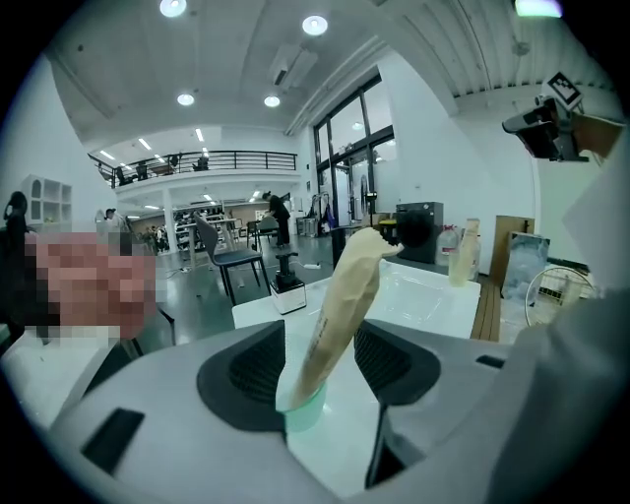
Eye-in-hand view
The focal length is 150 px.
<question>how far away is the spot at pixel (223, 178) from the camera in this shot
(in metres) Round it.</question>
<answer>4.48 metres</answer>
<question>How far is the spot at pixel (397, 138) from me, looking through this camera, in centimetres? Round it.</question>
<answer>231 centimetres</answer>
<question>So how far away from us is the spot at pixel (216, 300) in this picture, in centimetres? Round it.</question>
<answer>122 centimetres</answer>
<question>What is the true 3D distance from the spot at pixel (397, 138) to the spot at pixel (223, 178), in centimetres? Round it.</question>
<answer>536 centimetres</answer>
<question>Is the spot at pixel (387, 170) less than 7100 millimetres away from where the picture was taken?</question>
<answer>yes</answer>
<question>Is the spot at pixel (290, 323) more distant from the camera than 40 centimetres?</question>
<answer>no</answer>
